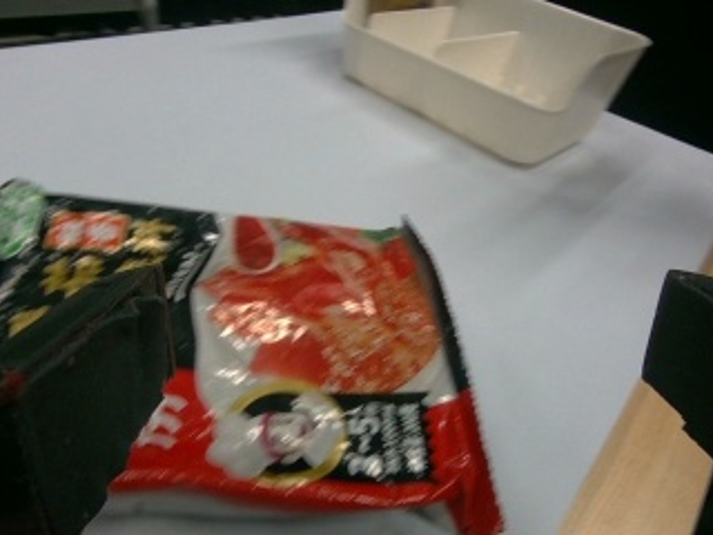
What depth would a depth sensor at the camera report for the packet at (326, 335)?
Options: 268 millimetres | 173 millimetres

173 millimetres

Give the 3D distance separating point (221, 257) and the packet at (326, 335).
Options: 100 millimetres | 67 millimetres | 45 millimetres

67 millimetres

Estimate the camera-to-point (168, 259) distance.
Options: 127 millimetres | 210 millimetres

210 millimetres

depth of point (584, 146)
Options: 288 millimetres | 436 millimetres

436 millimetres

